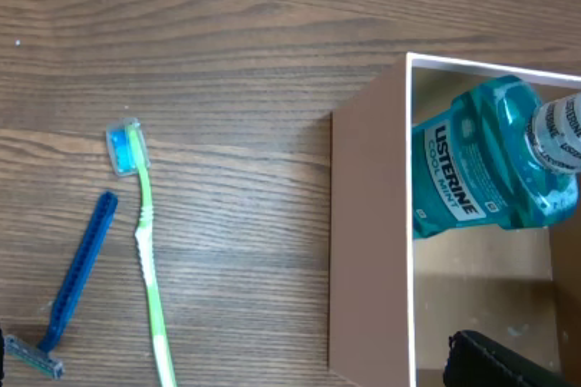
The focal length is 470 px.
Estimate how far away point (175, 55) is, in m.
0.335
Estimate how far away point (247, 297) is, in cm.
31.3
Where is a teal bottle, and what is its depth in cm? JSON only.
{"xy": [502, 151], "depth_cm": 21.4}
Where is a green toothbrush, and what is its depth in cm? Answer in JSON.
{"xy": [124, 136], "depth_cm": 30.8}
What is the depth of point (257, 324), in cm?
31.1
